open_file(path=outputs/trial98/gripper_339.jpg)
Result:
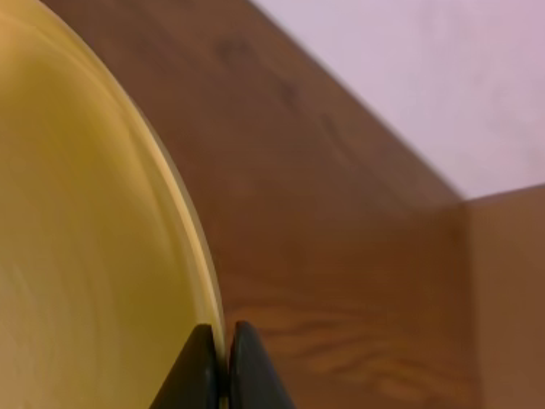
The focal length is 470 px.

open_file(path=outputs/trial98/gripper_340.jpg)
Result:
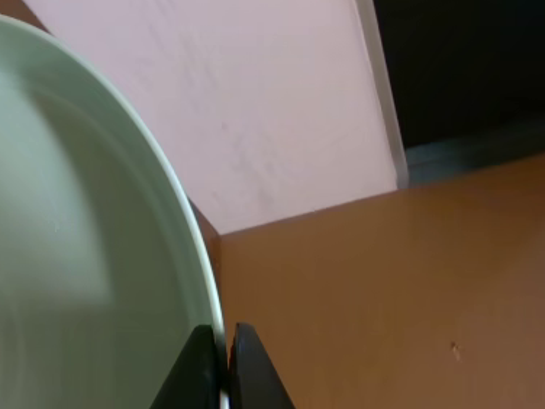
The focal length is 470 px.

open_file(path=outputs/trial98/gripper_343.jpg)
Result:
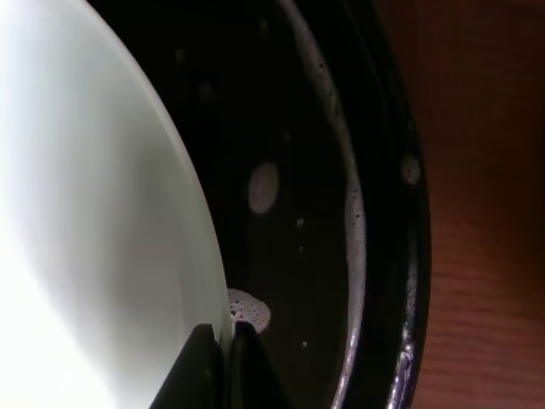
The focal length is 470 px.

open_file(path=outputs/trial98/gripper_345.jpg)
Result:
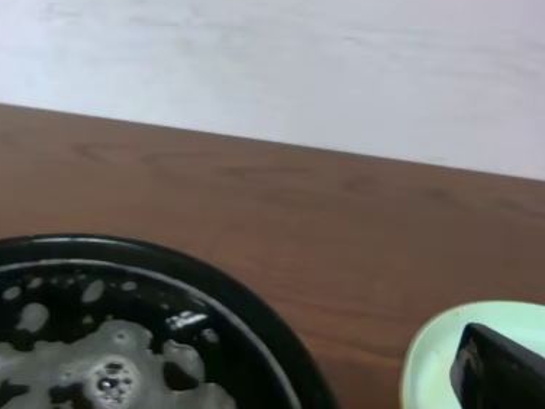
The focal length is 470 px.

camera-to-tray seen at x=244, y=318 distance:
13 inches
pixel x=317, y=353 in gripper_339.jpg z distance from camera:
18 inches
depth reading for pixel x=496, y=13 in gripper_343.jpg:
7 inches
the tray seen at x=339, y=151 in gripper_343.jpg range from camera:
6 inches
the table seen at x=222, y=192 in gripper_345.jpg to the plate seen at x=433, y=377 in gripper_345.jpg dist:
11 inches
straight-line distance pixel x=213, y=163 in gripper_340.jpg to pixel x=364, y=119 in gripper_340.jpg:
10 inches
